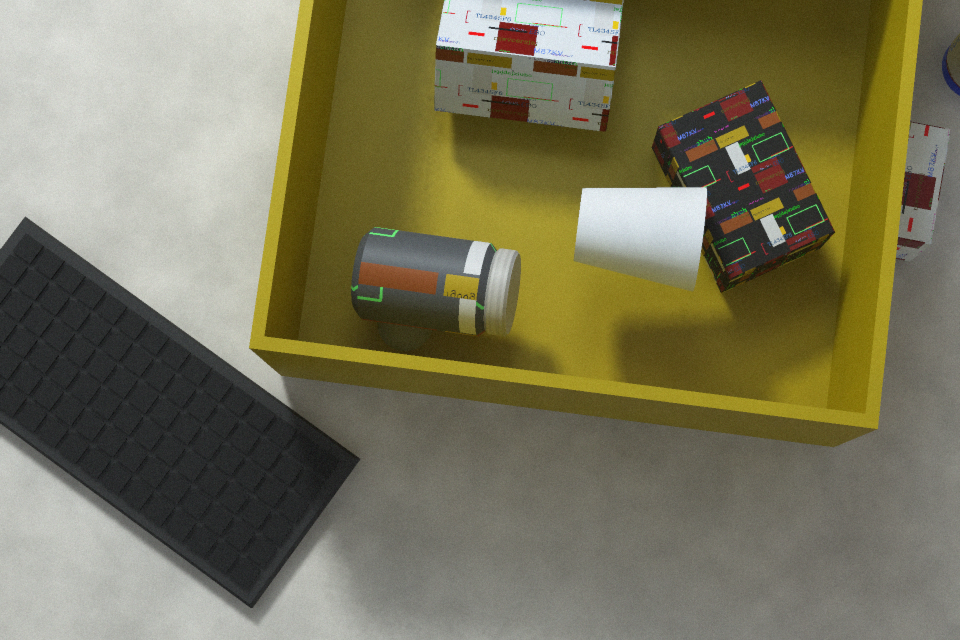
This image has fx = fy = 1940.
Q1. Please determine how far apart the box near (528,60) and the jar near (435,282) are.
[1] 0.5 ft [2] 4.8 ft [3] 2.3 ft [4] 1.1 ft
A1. 1

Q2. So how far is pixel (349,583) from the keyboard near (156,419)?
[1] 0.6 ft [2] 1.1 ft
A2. 1

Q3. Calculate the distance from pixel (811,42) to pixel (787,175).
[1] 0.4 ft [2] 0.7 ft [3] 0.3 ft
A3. 1

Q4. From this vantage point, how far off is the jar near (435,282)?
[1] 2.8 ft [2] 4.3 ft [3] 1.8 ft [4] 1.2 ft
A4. 2

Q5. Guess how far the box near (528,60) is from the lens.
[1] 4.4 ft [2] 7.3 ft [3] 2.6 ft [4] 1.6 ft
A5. 1

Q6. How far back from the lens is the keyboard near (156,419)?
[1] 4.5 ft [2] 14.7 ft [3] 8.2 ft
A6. 1

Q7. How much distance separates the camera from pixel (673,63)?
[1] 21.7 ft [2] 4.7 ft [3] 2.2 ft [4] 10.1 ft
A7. 2

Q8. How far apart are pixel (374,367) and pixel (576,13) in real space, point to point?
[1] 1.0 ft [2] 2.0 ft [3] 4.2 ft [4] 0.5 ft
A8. 1

